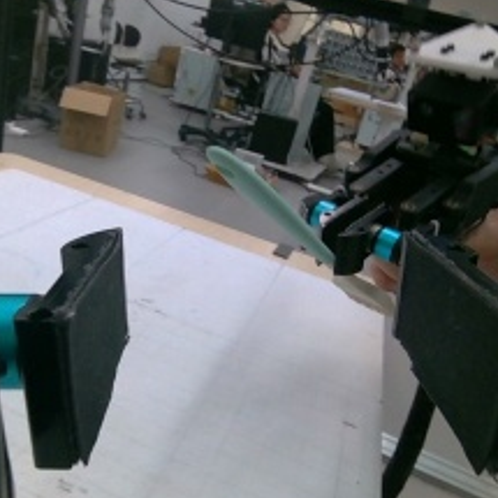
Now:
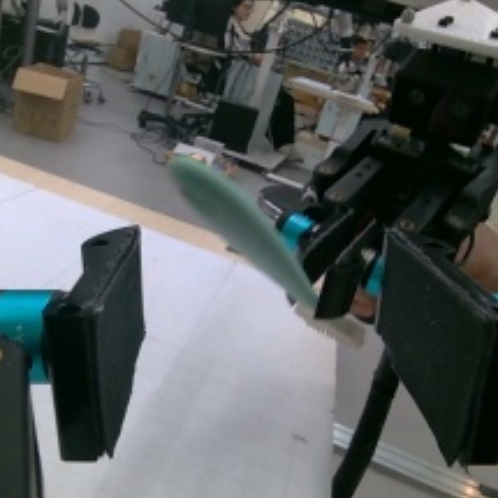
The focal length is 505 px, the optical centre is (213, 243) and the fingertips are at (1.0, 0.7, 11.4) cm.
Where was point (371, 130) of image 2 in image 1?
[397, 137]
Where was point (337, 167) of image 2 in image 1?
[363, 167]
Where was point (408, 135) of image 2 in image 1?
[427, 139]
